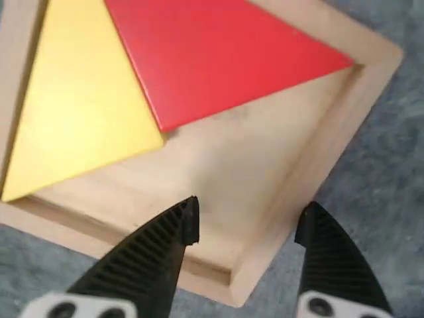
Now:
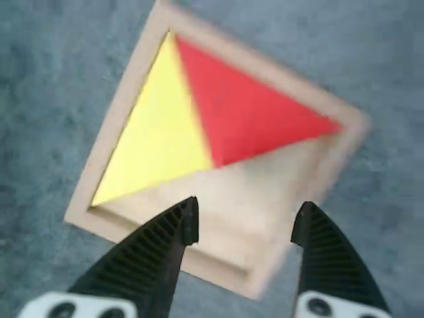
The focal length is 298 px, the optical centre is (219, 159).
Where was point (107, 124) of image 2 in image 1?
[4, 53]
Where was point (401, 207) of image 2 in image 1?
out of view
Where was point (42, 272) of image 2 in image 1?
out of view
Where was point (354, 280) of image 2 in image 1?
on the gripper
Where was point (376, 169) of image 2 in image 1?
[413, 115]
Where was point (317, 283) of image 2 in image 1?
on the gripper
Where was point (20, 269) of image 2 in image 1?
out of view
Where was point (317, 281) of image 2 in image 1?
on the gripper
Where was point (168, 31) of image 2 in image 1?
out of view
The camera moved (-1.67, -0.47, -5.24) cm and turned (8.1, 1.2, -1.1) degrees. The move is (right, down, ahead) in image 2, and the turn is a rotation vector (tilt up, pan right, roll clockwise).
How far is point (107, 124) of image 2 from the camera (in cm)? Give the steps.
Match in image 1: (4, 53)
Lens distortion: small
Corrected for the turn = (4, 53) rotated by (-8.1, -1.2, 1.1) degrees = (5, 93)
Shift in x = 5 - 107 = -102 px
Pixels from centre = 5 - 219 = -214 px
Depth = (focal length · move right - pixels from centre · move ahead) / shift = (298 · (-1.67) - (-214) · (-5.24)) / (-102) = (-497.66 - 1121.36) / (-102) = -1619.02 / (-102) = 15.9 cm
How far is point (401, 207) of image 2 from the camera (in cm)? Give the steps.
Match in image 1: out of view, so can't triangulate
Estimated depth ≈ 17.8 cm
